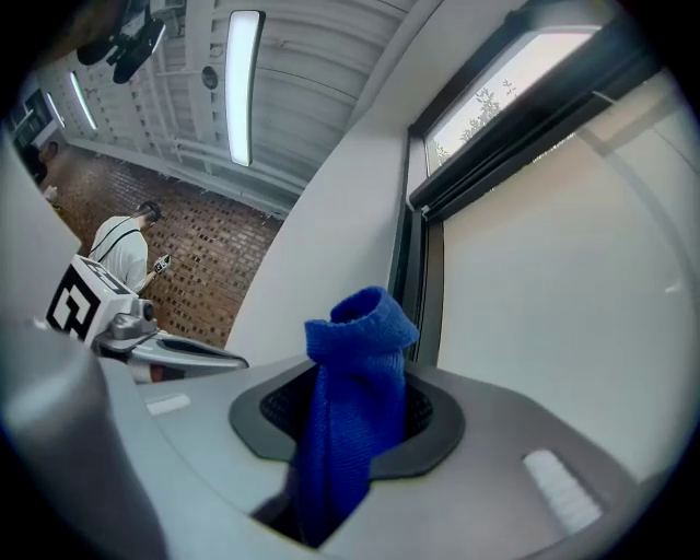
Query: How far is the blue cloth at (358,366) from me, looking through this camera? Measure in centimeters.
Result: roughly 7.1 cm
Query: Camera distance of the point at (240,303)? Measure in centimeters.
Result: roughly 141.4 cm
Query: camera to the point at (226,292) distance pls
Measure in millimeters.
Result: roughly 1390 mm
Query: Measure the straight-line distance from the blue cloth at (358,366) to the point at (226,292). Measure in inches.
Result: roughly 70.2 in
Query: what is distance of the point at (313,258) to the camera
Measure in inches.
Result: roughly 13.7 in
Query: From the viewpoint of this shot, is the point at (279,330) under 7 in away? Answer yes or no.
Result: no
